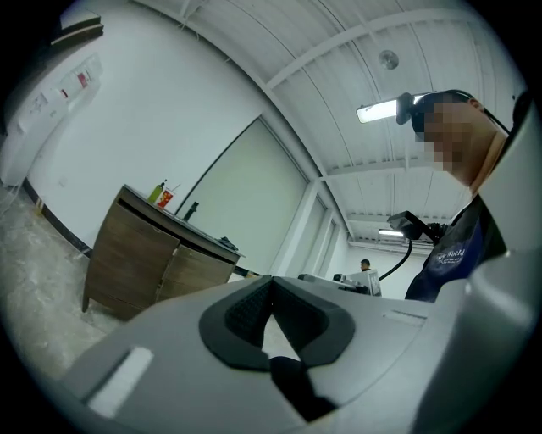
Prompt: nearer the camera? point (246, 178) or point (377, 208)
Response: point (246, 178)

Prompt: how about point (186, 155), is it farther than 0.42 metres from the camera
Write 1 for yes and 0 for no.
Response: 1

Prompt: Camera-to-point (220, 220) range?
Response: roughly 1.45 metres

